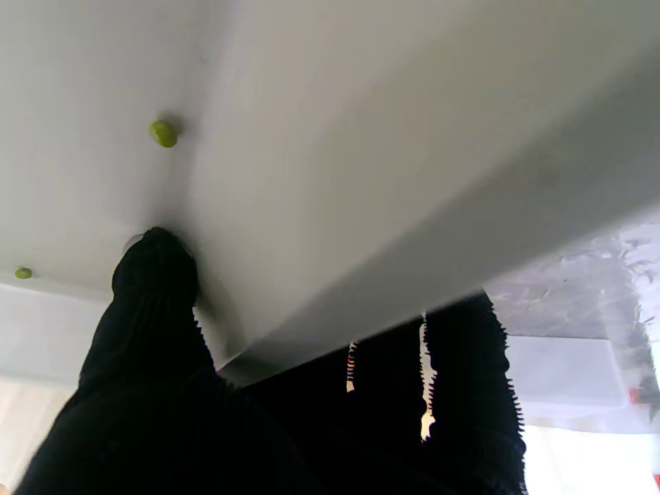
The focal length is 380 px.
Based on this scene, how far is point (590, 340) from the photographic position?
0.627 feet

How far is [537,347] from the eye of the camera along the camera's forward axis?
189mm

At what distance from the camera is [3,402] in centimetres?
31.6

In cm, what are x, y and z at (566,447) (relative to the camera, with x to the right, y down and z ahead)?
(30.0, 25.7, 51.1)

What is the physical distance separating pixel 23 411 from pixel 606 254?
1.460 ft

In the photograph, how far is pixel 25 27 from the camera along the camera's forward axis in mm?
58

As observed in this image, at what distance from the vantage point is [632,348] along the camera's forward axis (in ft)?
0.67

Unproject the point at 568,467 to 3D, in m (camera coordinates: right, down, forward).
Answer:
(0.293, 0.273, 0.494)

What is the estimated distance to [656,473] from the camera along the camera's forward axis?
0.53 metres

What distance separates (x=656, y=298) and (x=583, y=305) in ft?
0.07

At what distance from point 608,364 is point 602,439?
18.53 inches

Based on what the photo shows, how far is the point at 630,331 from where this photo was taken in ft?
0.59

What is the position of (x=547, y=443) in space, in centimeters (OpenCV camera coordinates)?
(27.4, 24.9, 50.5)

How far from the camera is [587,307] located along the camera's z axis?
0.16 m

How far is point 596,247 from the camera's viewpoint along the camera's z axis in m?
0.12
